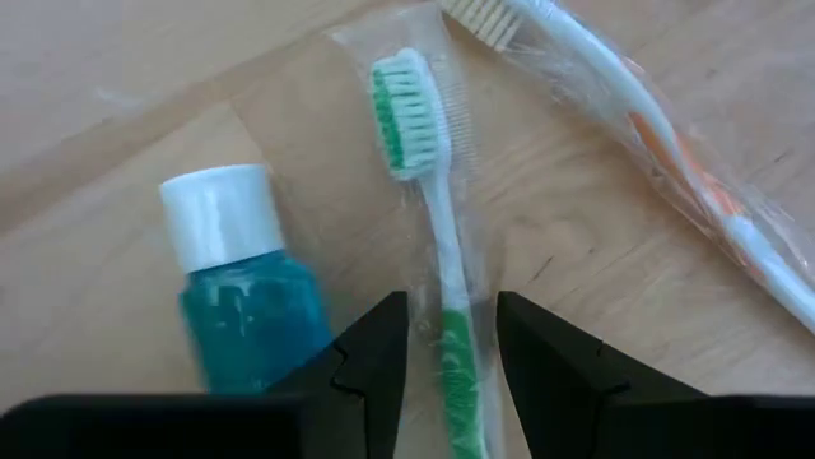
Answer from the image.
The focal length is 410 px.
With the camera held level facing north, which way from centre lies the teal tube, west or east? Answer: West
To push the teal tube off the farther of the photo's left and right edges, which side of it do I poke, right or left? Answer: Left
